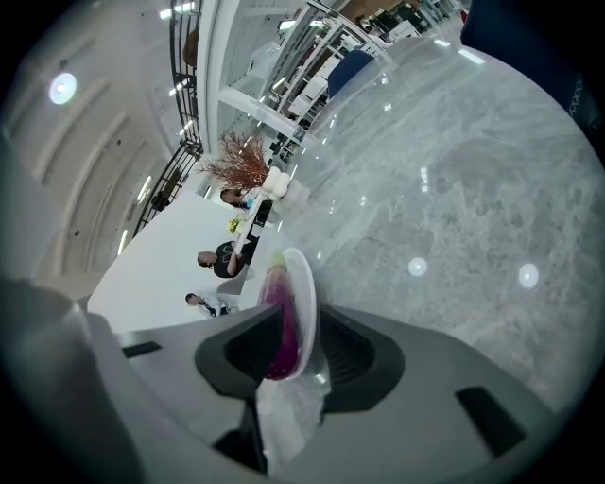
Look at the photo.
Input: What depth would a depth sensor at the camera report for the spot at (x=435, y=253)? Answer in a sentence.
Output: From where the picture was taken, the spot at (x=435, y=253) is about 0.08 m away.
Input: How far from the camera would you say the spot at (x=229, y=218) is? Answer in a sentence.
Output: The distance between the lens and the spot at (x=229, y=218) is 2.89 m.
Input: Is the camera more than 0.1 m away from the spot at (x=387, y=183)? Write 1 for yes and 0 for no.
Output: 1
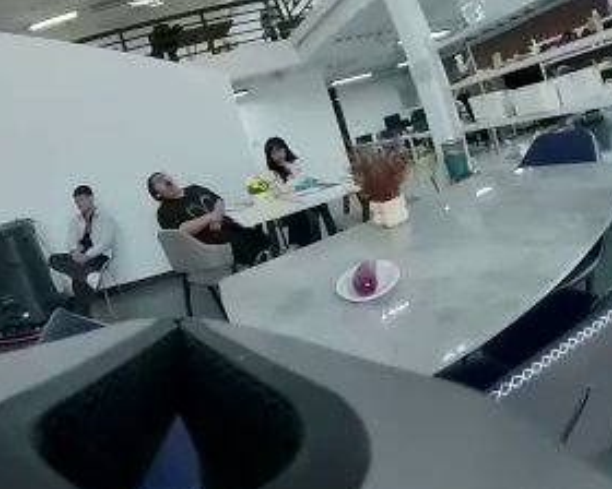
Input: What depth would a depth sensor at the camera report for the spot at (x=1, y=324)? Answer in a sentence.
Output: From where the picture was taken, the spot at (x=1, y=324) is about 2.25 m away.
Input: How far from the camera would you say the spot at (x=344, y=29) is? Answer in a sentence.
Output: The distance between the lens and the spot at (x=344, y=29) is 4.31 m.
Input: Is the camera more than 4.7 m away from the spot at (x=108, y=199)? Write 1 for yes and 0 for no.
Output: 0
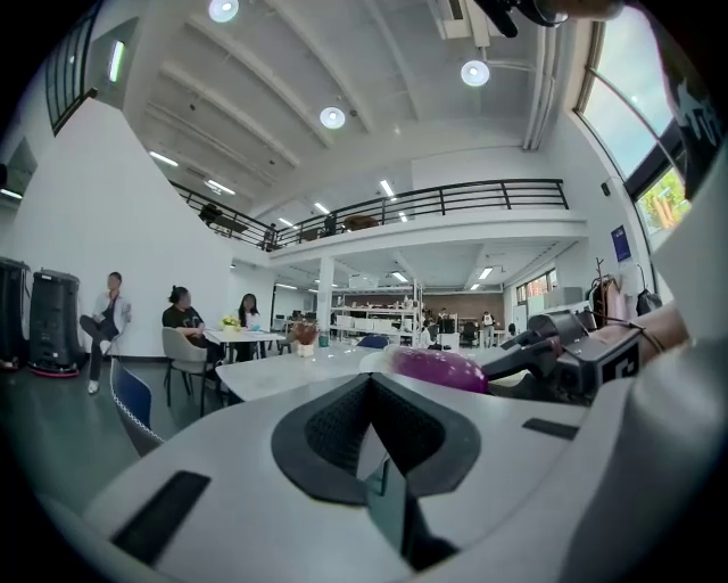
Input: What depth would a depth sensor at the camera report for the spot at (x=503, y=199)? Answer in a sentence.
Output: From where the picture was taken, the spot at (x=503, y=199) is about 2.77 m away.
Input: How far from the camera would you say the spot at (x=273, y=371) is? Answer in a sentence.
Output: The distance between the lens and the spot at (x=273, y=371) is 0.77 m.
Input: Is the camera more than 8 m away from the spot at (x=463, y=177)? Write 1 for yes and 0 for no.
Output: 0
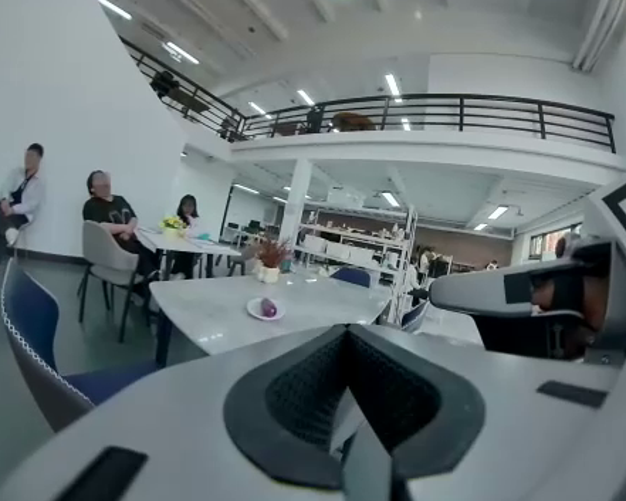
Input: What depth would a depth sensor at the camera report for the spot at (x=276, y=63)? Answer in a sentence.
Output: From where the picture was taken, the spot at (x=276, y=63) is about 4.97 m away.
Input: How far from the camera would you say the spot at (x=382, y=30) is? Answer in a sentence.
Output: The distance between the lens and the spot at (x=382, y=30) is 3.28 m.
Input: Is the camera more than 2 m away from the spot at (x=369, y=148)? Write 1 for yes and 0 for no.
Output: 1
